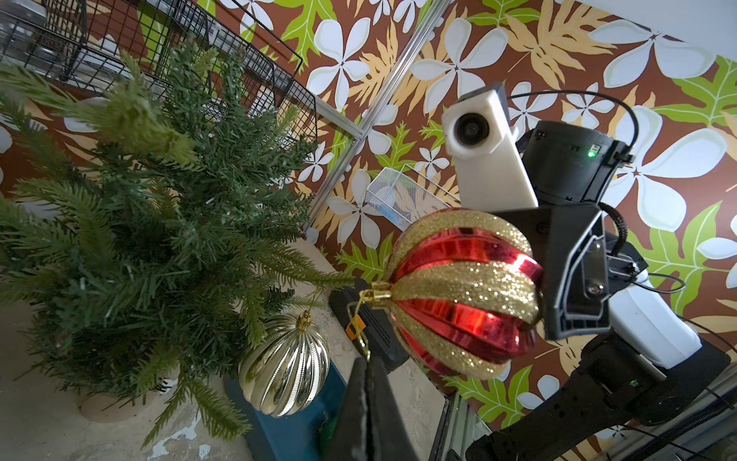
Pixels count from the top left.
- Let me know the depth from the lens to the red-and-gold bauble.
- 9.8 centimetres
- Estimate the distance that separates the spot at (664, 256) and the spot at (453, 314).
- 77.1 centimetres
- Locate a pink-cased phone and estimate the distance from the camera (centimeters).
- I can't answer that: there isn't a pink-cased phone in the photo.
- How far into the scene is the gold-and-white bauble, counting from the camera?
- 20.0 centimetres
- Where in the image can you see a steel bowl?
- I don't see any steel bowl in this image.
